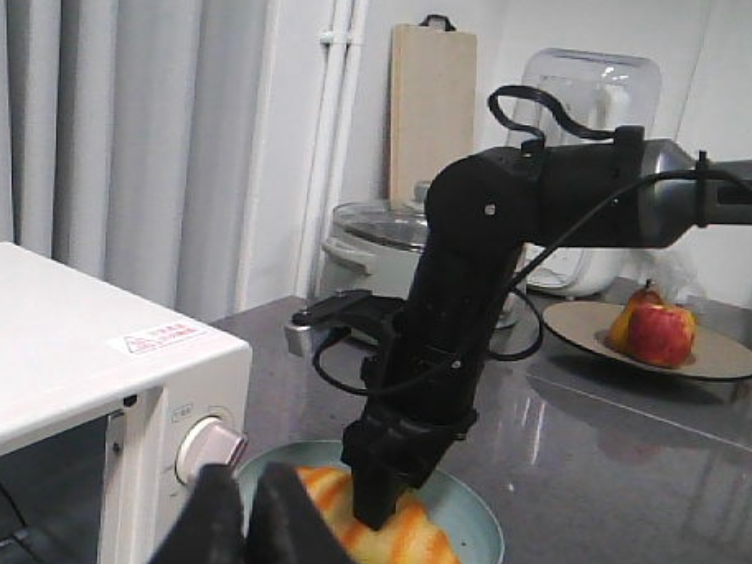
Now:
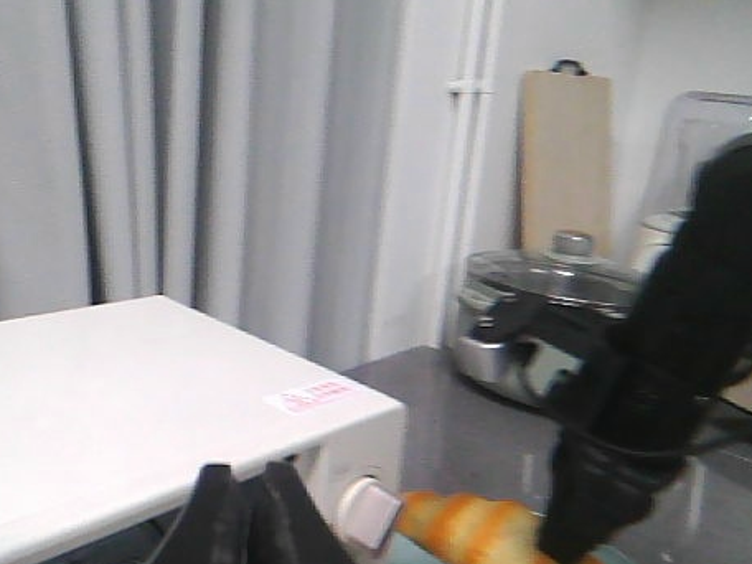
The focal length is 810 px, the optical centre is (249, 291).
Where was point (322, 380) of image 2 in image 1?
[169, 322]
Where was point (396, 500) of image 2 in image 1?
[238, 438]
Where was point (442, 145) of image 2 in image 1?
[312, 95]
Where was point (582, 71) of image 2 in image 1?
[451, 27]
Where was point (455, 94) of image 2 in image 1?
[327, 45]
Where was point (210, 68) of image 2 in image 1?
[67, 4]
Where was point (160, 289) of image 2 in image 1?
[19, 237]
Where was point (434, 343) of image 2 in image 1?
[302, 293]
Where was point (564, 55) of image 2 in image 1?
[434, 10]
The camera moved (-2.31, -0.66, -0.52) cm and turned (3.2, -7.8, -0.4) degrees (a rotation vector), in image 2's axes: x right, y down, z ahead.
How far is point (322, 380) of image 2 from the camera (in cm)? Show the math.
Same point in image 1: (169, 322)
Lens distortion: small
Without the rotation = (169, 322) rotated by (-3.2, 7.8, 0.4) degrees = (279, 367)
Disparity in x = 279 - 322 = -43 px
Pixels from centre = 279 - 249 = 30 px
Depth = (focal length * move right - pixels from centre * move ahead) / disparity = (810 * (-2.31) - 30 * (-0.52)) / (-43) = (-1871.1 - (-15.6)) / (-43) = -1855.5 / (-43) = 43.2 cm
